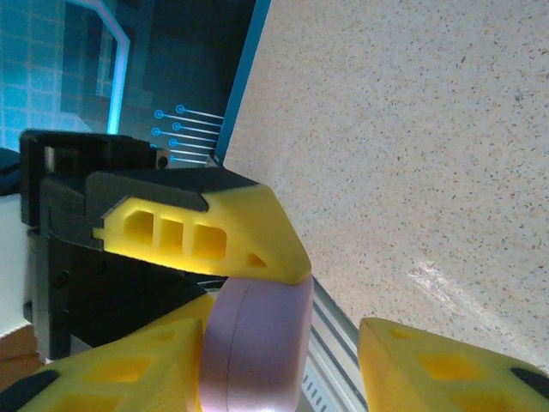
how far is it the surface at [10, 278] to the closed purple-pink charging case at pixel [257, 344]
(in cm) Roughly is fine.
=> 10
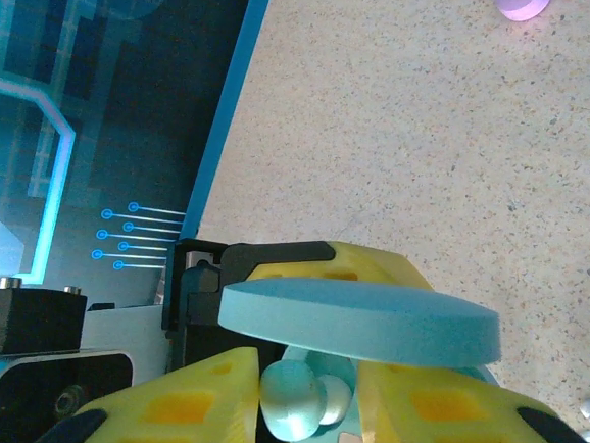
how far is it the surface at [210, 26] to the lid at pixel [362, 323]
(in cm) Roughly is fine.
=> 69
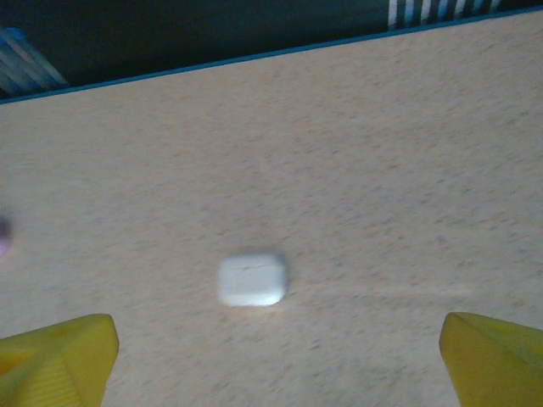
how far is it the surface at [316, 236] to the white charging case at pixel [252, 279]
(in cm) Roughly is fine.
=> 7
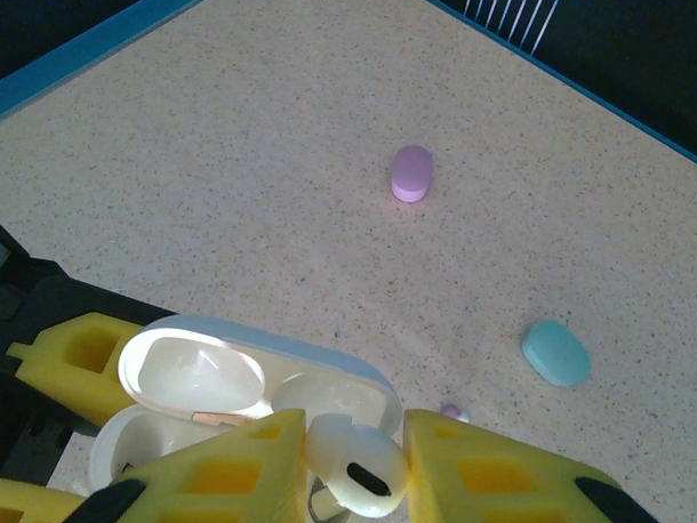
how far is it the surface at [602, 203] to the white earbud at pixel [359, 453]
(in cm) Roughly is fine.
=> 49
